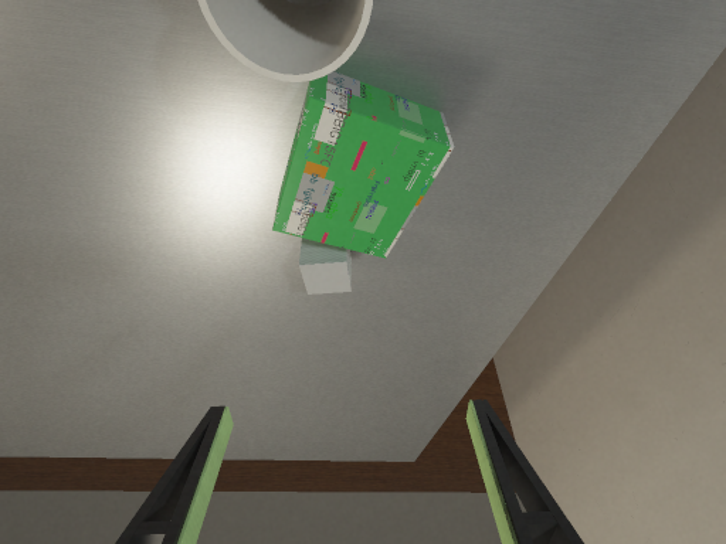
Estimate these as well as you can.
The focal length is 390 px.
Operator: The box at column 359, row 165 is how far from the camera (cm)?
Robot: The box at column 359, row 165 sits about 26 centimetres away.
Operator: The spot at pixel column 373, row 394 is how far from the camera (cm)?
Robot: The spot at pixel column 373, row 394 sits about 64 centimetres away.
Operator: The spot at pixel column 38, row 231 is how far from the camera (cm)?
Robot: The spot at pixel column 38, row 231 sits about 36 centimetres away.
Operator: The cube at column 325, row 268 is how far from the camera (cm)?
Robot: The cube at column 325, row 268 sits about 34 centimetres away.
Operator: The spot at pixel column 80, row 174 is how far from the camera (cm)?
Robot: The spot at pixel column 80, row 174 sits about 32 centimetres away.
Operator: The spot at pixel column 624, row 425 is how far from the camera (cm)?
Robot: The spot at pixel column 624, row 425 sits about 66 centimetres away.
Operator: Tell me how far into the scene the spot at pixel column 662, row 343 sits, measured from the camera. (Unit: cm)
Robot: 60 centimetres.
